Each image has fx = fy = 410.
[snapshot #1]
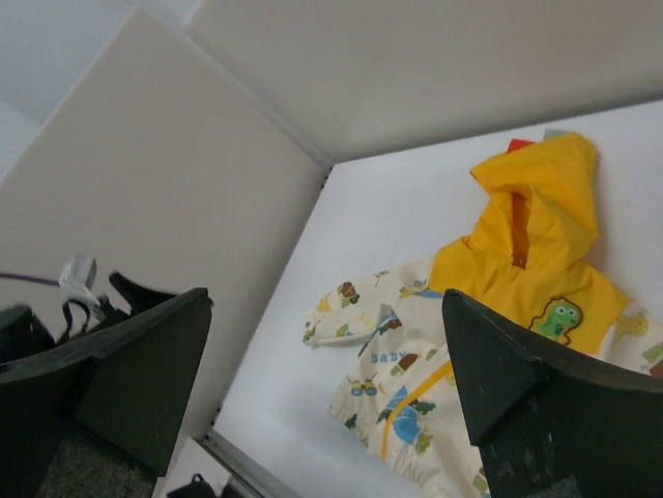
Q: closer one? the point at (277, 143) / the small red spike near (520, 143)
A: The small red spike near (520, 143)
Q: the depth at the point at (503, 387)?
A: 0.094 meters
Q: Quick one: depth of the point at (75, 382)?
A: 0.074 meters
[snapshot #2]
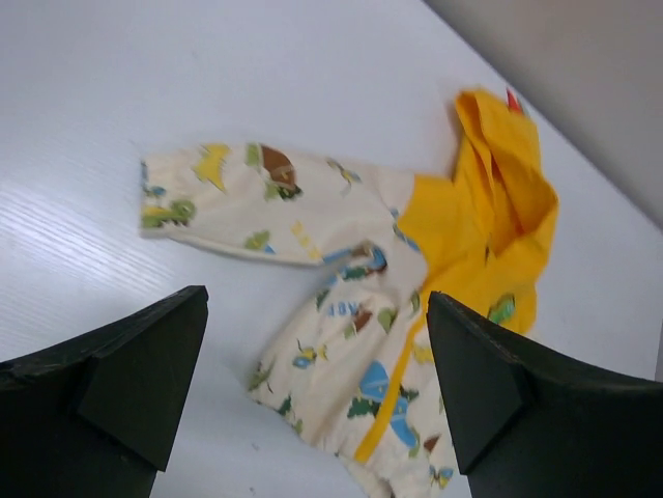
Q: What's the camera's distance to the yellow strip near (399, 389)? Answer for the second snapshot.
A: 0.426 meters
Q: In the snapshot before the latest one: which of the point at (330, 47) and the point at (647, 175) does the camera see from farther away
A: The point at (330, 47)
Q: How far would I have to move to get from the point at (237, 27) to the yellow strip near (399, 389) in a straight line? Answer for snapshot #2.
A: 0.424 meters
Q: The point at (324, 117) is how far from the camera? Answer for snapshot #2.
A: 0.477 meters
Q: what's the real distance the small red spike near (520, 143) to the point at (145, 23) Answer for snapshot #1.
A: 0.760 meters
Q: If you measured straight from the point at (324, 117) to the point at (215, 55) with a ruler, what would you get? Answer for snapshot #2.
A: 0.134 meters
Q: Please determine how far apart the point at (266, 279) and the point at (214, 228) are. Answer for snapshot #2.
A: 0.079 meters
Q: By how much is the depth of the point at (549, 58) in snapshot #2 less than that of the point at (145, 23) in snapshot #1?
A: 0.210 meters
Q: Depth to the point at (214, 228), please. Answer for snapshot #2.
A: 0.373 meters
